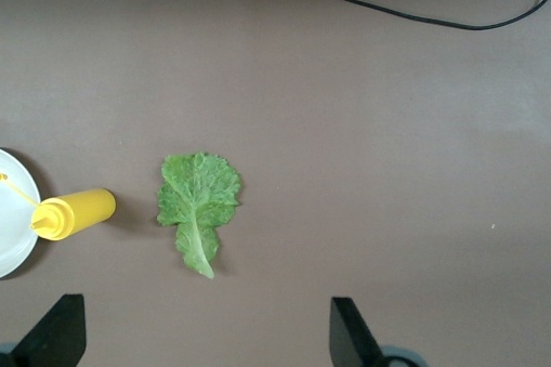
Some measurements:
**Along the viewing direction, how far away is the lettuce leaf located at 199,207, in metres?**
0.574 metres

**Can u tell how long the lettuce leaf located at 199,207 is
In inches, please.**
6.2 inches

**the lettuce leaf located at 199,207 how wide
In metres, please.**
0.103 metres

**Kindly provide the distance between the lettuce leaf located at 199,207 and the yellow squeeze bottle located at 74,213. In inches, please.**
6.6 inches

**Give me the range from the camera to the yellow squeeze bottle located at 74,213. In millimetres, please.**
472 millimetres

